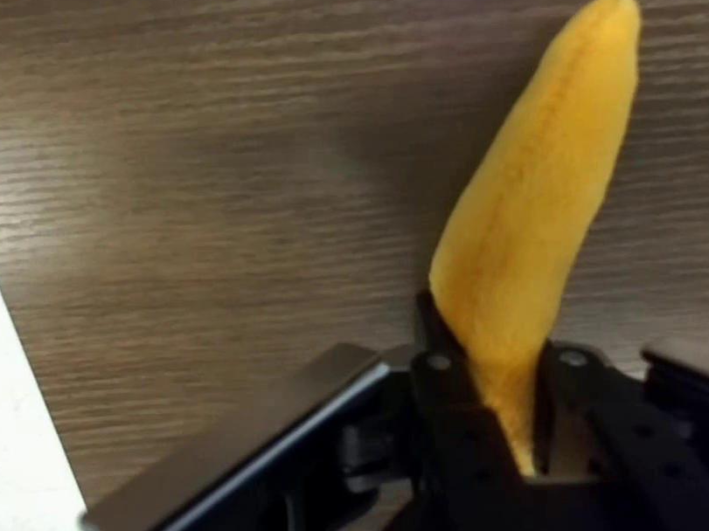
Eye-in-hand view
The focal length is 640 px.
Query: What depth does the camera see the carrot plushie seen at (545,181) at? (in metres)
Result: 0.133 metres
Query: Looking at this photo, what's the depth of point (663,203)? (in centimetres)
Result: 16.2 centimetres
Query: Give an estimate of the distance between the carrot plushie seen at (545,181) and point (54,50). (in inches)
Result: 4.8 inches
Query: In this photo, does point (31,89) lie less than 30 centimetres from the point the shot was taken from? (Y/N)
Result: Y
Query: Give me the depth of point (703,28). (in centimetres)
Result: 14.3 centimetres
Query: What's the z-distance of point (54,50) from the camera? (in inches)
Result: 6.3 inches
